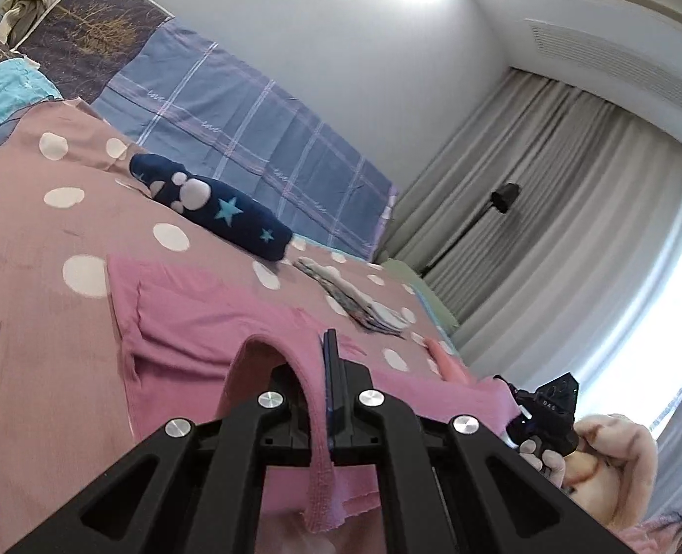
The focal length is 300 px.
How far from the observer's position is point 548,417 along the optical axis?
30.8 cm

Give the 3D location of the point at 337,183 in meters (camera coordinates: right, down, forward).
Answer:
(-0.016, -0.441, 1.393)

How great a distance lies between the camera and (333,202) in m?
1.396

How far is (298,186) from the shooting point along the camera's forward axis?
1242mm

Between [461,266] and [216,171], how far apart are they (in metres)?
1.273

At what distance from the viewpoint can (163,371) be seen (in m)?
0.236

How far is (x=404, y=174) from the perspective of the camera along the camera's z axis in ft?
6.011

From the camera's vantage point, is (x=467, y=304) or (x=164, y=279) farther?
(x=467, y=304)

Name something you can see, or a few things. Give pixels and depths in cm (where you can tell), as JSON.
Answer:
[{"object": "rolled navy star-print garment", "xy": [217, 213], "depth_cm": 54.1}, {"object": "pink garment", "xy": [187, 322], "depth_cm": 31.1}, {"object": "floor lamp", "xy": [498, 203], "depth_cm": 132.9}, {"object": "polka-dot bedspread", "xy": [29, 287]}]

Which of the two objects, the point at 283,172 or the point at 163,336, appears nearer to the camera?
the point at 163,336

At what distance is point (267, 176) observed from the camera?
112.8 cm

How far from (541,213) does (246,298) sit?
1.507 meters

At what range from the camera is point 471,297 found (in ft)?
4.753

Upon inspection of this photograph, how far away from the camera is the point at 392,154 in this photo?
1690 millimetres

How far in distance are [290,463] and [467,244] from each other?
1.658 metres

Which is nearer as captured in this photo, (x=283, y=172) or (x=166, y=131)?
(x=166, y=131)

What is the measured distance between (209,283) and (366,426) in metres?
0.385

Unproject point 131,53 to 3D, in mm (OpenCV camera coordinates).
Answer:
(-725, -784, 647)
